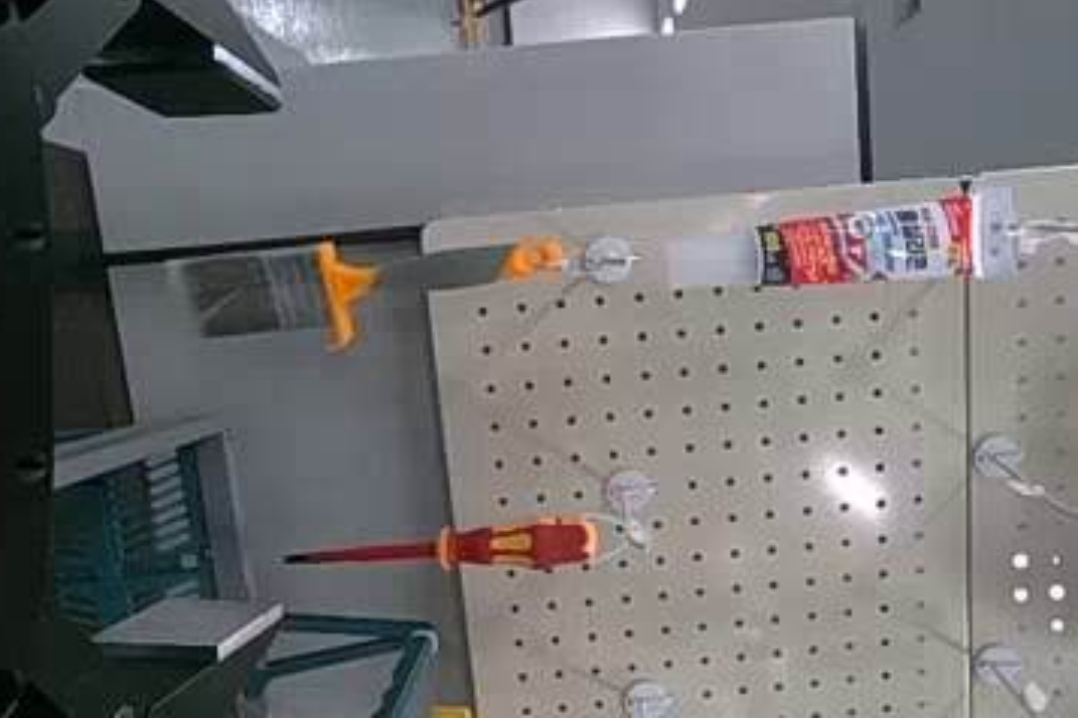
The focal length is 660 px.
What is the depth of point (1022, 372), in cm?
49.1
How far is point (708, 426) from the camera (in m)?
0.493
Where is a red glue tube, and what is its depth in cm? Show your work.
Location: (943, 239)
Endpoints: (668, 247), (1018, 231)
Apparent size = √((1018 − 668)² + (247 − 231)²) = 350 px
Actual size ≈ 21.1 cm
Distance = focal length × actual size / apparent size = 660 × 21.1 / 350 = 39.8 cm
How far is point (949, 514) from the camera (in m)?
0.505
